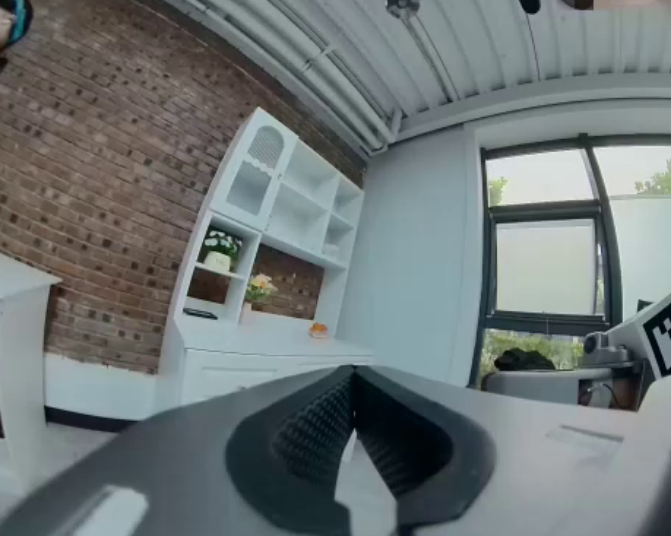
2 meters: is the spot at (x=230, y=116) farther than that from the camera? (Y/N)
N.
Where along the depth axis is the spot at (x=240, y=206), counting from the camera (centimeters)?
Roughly 109.0 centimeters.
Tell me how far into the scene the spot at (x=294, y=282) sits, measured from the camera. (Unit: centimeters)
Close to 168.4 centimeters.
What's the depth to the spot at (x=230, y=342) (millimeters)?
That's 759 millimeters.
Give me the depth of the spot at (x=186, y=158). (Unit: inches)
I'd estimate 42.7 inches.
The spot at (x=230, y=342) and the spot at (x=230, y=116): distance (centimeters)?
Roughly 140.9 centimeters in a straight line.
